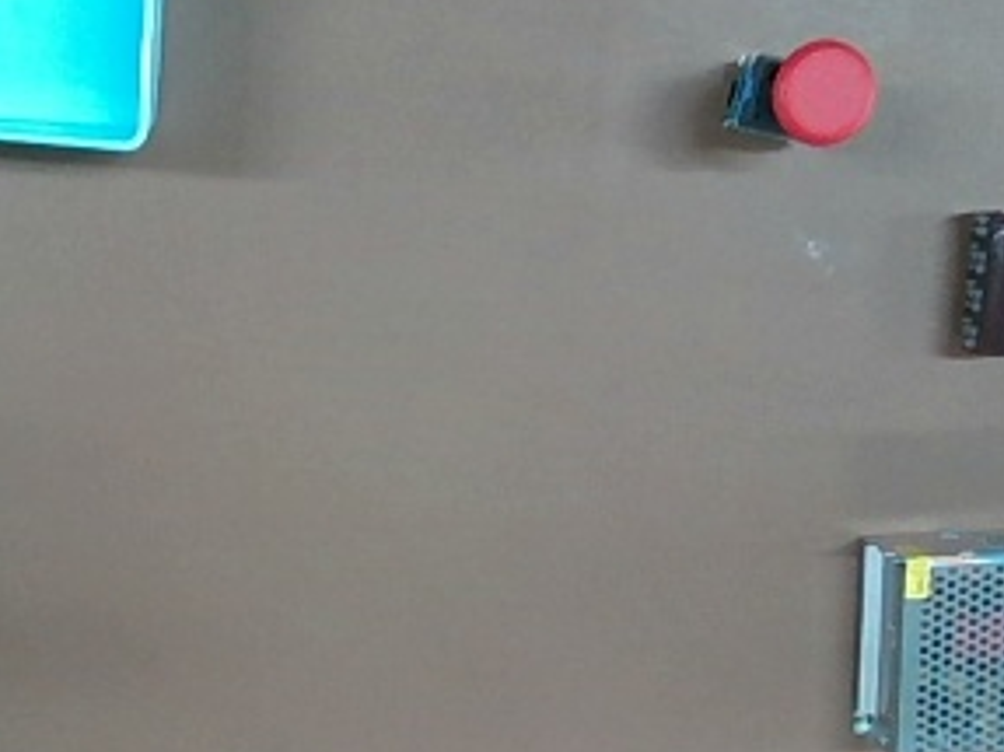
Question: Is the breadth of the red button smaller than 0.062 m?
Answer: Yes

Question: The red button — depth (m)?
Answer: 0.504 m

